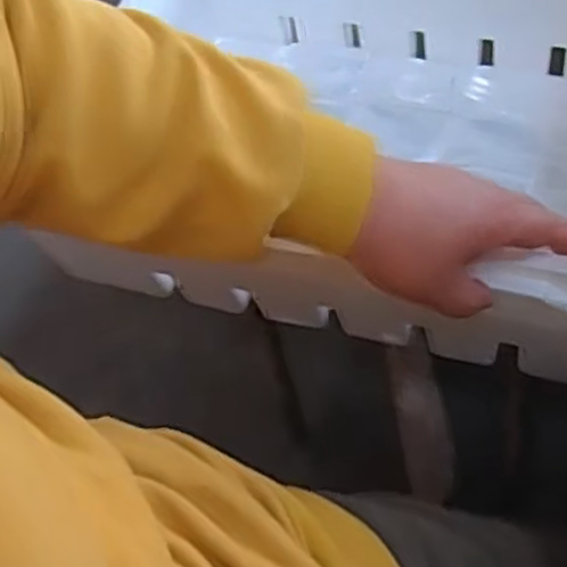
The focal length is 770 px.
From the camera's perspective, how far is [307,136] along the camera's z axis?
36.1 centimetres

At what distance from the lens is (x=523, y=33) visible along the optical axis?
62.1 cm

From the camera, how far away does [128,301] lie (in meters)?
0.966

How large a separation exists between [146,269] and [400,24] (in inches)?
11.92

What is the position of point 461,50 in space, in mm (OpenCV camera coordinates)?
(158, -208, 652)

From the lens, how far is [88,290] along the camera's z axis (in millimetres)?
966

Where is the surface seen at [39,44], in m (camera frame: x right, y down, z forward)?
(-0.097, -0.097, 0.312)

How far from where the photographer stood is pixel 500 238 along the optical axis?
15.56 inches

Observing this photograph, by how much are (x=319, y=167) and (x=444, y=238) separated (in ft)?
0.259

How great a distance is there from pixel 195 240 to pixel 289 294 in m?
0.170

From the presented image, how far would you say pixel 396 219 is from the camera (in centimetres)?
39.4

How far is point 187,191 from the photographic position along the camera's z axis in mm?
352

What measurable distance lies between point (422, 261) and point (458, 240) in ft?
0.070

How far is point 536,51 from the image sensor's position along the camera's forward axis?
0.628 meters

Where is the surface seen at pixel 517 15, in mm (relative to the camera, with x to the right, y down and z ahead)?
(198, -227, 610)

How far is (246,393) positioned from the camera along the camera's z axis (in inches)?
36.01
